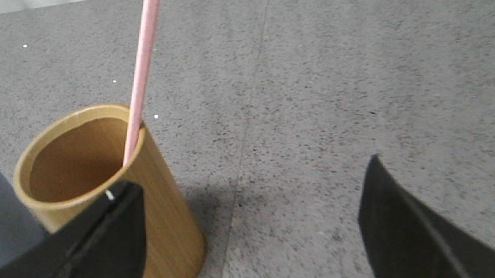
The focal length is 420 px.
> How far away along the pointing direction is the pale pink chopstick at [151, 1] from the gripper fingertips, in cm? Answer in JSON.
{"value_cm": 11.7}
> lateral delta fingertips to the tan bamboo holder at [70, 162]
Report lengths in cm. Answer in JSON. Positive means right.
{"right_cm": -12.1}
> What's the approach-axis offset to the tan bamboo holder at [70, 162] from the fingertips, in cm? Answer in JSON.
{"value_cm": 15.7}
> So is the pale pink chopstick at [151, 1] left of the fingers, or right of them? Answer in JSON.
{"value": "left"}
